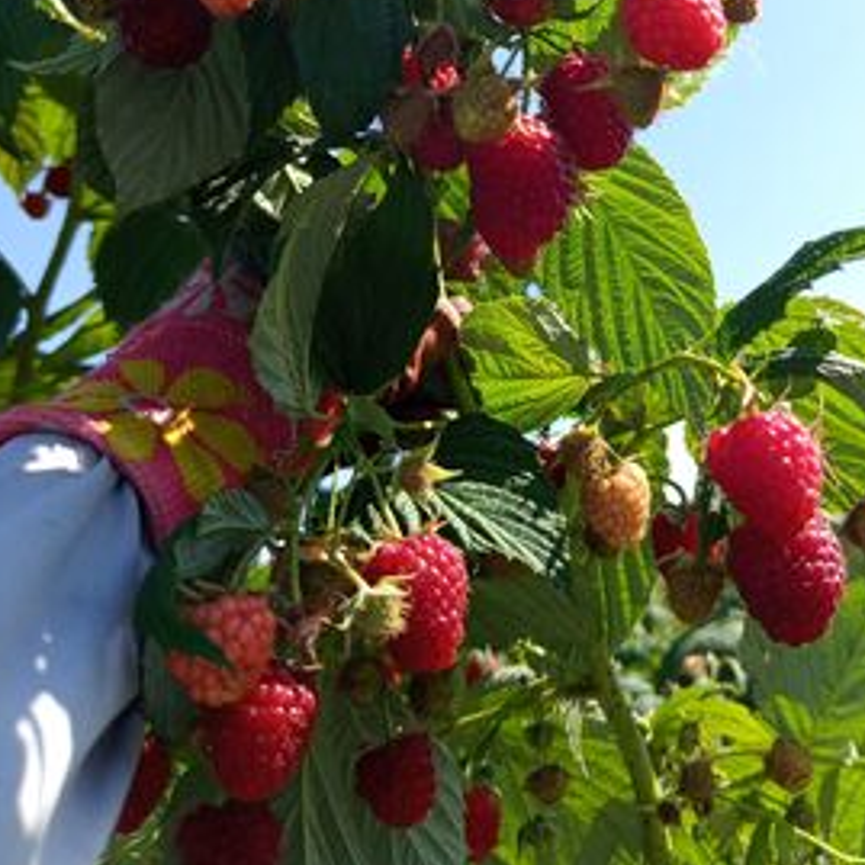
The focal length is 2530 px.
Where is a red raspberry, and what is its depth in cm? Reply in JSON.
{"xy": [522, 191], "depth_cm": 44.6}
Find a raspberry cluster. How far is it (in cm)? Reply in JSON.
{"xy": [779, 525], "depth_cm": 44.9}
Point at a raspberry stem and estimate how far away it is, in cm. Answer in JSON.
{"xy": [651, 840], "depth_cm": 52.2}
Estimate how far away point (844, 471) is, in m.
0.510
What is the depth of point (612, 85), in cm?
46.2
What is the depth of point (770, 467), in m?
0.449
